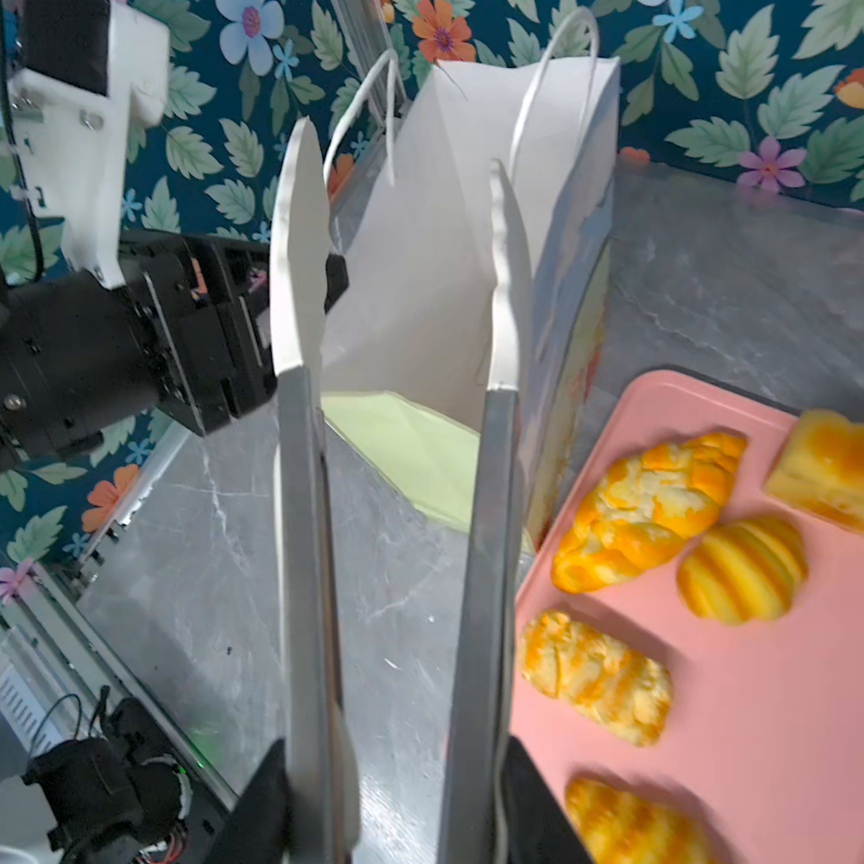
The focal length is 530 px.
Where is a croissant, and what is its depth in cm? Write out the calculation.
Location: (581, 667)
Opposite edges: (577, 710), (616, 640)
Apparent size = √((616 − 577)² + (710 − 640)²) = 80 px
Physical size ≈ 5.6 cm
Depth = focal length × physical size ÷ apparent size = 530 × 5.6 ÷ 80 = 37.1 cm
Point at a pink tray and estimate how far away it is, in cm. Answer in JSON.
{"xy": [787, 754], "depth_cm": 37.6}
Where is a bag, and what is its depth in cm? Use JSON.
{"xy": [486, 113], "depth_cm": 32.9}
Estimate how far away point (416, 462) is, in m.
0.339
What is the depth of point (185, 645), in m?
0.555
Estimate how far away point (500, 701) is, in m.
0.083
